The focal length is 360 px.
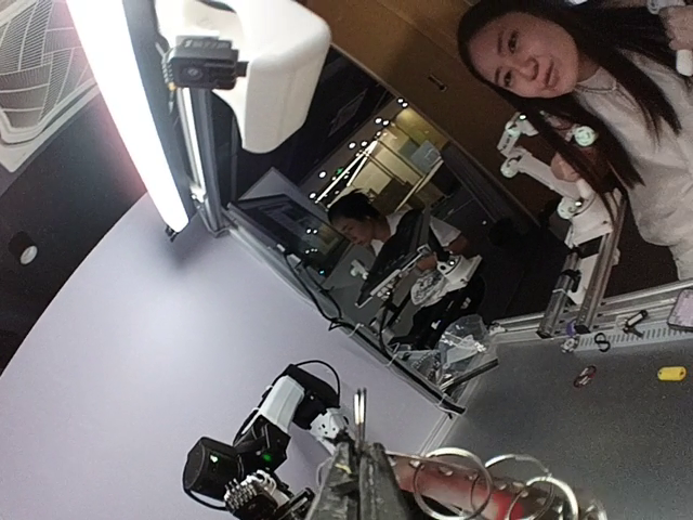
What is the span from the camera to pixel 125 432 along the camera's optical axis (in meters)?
0.640

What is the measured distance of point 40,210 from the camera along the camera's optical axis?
2005 mm

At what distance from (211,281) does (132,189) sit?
2.665 metres

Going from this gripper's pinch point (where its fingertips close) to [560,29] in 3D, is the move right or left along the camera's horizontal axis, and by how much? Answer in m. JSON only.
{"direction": "right", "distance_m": 0.306}

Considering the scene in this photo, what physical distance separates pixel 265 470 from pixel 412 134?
4342mm

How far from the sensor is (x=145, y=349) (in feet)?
2.295

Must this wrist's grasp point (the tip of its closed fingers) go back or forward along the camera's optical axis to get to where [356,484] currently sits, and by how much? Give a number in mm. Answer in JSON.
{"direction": "back", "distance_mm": 21}

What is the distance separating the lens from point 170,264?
758mm

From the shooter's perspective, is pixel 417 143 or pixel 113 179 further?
pixel 417 143

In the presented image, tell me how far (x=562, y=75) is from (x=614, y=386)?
0.505 meters

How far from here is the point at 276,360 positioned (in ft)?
2.575

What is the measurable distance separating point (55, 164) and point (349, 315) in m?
2.580

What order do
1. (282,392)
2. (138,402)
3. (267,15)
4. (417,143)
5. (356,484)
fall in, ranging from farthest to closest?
(417,143)
(138,402)
(282,392)
(267,15)
(356,484)

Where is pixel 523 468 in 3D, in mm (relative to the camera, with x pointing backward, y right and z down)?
(-524, 288, 343)

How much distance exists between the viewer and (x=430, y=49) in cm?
218.8

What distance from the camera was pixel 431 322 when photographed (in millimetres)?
1379

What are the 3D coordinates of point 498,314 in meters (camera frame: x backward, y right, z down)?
(-2.545, 1.044, 0.325)

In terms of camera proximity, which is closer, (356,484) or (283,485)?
(356,484)

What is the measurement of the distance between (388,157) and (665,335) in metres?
4.120

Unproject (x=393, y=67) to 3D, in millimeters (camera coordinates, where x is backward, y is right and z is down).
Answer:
(-2492, 278, -1554)

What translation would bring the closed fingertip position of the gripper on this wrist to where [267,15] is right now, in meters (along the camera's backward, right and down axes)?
(-0.090, -0.056, -0.210)

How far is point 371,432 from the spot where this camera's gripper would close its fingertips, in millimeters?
788

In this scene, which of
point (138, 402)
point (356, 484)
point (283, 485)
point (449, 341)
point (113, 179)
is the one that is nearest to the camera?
point (356, 484)

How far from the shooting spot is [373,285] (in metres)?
0.720

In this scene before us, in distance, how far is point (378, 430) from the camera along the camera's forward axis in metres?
0.812

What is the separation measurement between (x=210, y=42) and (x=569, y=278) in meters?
0.849

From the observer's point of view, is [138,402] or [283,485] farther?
[138,402]
